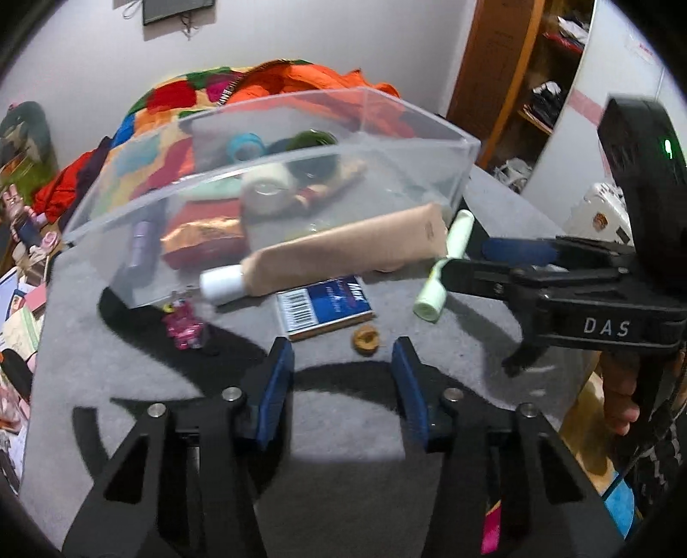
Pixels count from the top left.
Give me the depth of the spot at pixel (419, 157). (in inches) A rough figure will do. approximately 5 inches
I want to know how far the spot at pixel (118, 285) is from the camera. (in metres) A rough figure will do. approximately 0.12 metres
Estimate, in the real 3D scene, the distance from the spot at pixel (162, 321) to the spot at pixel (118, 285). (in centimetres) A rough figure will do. approximately 4 centimetres
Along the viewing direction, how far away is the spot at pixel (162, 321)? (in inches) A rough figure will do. approximately 5 inches
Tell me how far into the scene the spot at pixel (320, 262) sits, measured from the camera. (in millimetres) approximately 142 millimetres
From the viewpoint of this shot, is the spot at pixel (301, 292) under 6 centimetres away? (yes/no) no
